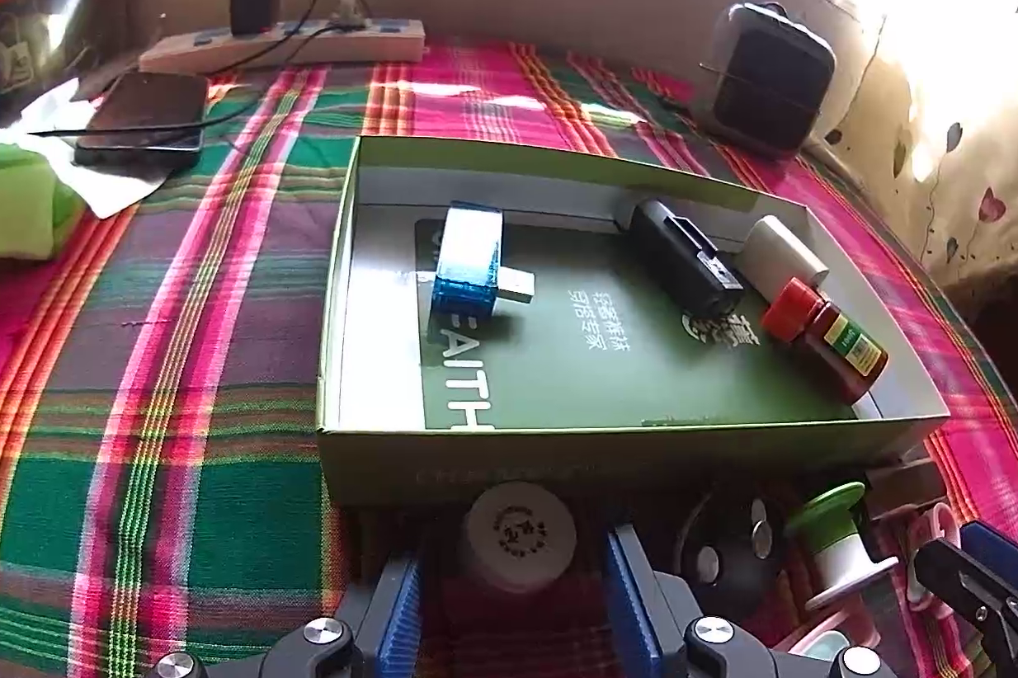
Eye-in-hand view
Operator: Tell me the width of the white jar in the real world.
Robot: 2.7 cm
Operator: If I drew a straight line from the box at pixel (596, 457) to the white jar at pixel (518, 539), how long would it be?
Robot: 2.8 cm
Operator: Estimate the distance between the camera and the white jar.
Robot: 11.5 cm
